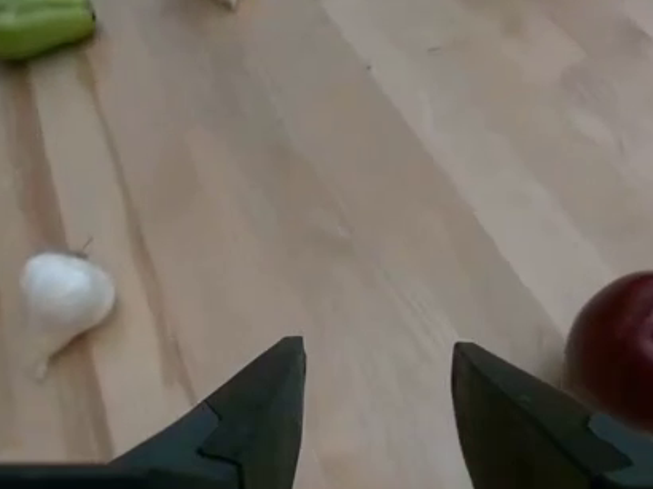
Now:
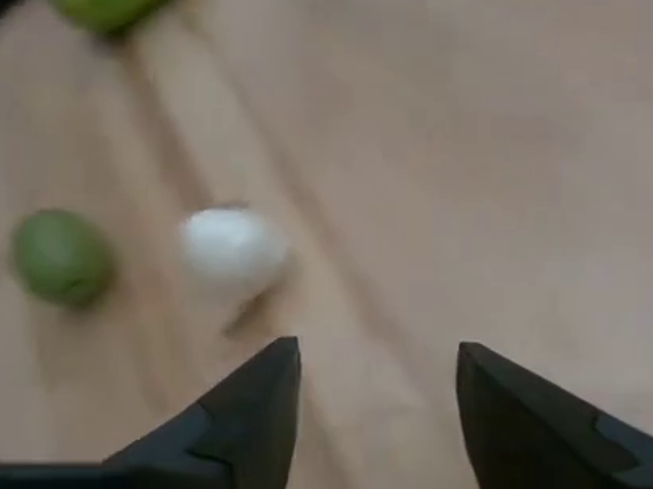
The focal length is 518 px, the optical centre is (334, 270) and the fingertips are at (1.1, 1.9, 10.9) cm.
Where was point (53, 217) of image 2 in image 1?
out of view
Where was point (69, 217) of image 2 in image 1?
out of view
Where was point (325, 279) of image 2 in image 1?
[143, 329]
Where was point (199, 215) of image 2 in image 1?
[40, 259]
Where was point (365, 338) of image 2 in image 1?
[162, 383]
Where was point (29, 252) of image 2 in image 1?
out of view
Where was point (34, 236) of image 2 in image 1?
out of view
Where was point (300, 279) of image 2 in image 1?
[122, 325]
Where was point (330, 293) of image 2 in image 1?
[145, 342]
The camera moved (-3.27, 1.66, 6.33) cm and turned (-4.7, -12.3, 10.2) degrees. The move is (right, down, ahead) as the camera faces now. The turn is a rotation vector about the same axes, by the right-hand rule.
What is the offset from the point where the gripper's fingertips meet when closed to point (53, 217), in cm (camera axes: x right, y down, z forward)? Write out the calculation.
In image 1: out of view, so can't triangulate
Depth ≈ 27.6 cm
Right of the camera = (x - centre x) * depth / focal length = (53 - 334) * 27.6 / 518 = -15.0 cm
Down from the camera = (y - centre y) * depth / focal length = (217 - 270) * 27.6 / 518 = -2.8 cm
From the fingertips = (right, down, depth) - fingertips = (-15.0, -2.8, 27.6) - (1.1, 1.9, 10.9) = (-16.1, -4.7, 16.7) cm
If I closed now, would that point be between the fingertips? no
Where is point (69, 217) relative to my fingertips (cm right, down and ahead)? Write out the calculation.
In image 1: out of view, so can't triangulate
Depth ≈ 28.1 cm
Right of the camera = (x - centre x) * depth / focal length = (69 - 334) * 28.1 / 518 = -14.4 cm
Down from the camera = (y - centre y) * depth / focal length = (217 - 270) * 28.1 / 518 = -2.9 cm
From the fingertips = (right, down, depth) - fingertips = (-14.4, -2.9, 28.1) - (1.1, 1.9, 10.9) = (-15.5, -4.8, 17.2) cm
If I closed now, would that point be between the fingertips? no
